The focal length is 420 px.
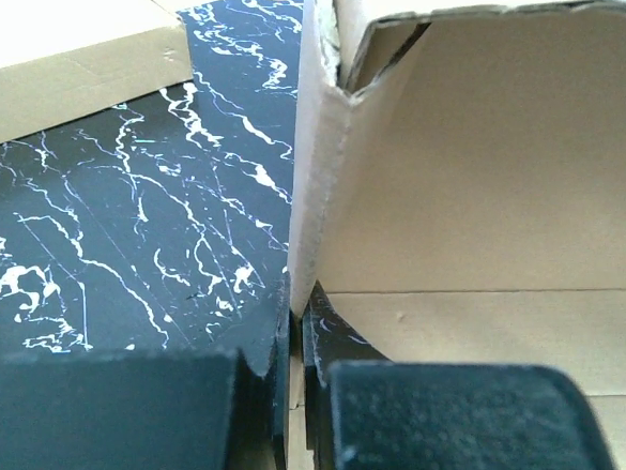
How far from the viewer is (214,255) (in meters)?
0.292

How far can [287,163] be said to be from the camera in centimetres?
36.4

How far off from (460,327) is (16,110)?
1.280 ft

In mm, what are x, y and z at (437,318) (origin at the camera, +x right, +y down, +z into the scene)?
(67, 45, 227)

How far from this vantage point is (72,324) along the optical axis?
25.0 centimetres

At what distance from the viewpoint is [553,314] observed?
0.228 metres

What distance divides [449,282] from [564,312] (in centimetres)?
6.7

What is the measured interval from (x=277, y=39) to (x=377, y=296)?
41.3 cm

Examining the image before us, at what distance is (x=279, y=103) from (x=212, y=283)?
22.4 centimetres

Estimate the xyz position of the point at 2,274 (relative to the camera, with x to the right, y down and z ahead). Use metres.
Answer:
(-0.207, 0.026, 0.271)

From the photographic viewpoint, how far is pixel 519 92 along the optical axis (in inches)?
5.47

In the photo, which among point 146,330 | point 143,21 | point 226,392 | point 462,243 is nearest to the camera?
point 226,392

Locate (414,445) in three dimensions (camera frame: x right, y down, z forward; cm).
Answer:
(0.8, 1.6, 3.2)

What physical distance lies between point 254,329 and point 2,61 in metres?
0.377

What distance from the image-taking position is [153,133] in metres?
0.379

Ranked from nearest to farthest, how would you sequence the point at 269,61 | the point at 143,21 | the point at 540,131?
1. the point at 540,131
2. the point at 143,21
3. the point at 269,61

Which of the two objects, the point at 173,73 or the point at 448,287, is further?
the point at 173,73

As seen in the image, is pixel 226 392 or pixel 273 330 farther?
pixel 273 330

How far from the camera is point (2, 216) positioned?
11.94 inches

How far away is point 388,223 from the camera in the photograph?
185mm

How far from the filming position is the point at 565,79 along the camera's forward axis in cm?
13.7

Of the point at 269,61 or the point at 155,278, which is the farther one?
the point at 269,61
